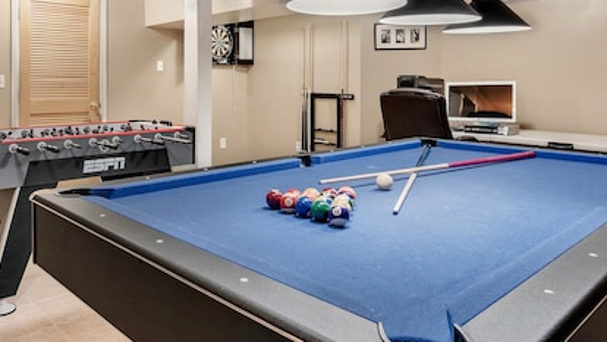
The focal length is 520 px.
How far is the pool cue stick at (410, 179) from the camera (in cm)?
182.2
